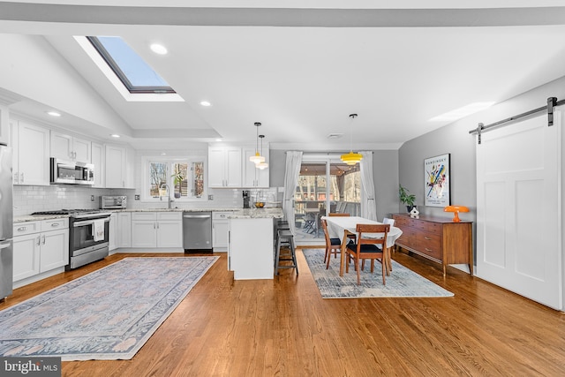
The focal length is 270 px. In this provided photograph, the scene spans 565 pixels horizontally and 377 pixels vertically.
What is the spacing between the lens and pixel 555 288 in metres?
2.79

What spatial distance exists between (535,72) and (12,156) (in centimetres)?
612

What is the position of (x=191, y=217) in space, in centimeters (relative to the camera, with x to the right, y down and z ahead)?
(-190, 60, 557)

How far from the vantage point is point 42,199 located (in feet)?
14.7

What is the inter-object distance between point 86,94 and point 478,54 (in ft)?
16.9

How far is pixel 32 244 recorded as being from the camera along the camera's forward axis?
11.9 ft

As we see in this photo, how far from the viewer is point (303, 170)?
21.2 feet

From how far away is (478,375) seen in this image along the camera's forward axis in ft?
5.91

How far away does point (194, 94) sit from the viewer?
3.34 m

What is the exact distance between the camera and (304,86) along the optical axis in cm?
304

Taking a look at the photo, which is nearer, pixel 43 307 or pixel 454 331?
pixel 454 331

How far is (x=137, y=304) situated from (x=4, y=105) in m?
2.80

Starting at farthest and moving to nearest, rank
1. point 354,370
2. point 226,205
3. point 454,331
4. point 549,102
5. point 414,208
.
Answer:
1. point 226,205
2. point 414,208
3. point 549,102
4. point 454,331
5. point 354,370

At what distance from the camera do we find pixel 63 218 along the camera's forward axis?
414cm

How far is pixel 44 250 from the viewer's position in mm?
3812

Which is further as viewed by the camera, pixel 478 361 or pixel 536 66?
pixel 536 66

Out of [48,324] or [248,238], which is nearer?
[48,324]

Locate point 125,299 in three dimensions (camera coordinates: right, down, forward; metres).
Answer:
(-1.81, 1.28, 3.10)

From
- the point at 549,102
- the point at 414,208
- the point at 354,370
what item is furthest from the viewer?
the point at 414,208

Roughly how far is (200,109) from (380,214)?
4649 millimetres

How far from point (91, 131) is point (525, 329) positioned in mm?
6559

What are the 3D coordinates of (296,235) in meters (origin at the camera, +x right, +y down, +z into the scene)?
(0.32, 1.11, 6.34)

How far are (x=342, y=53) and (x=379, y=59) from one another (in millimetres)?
375
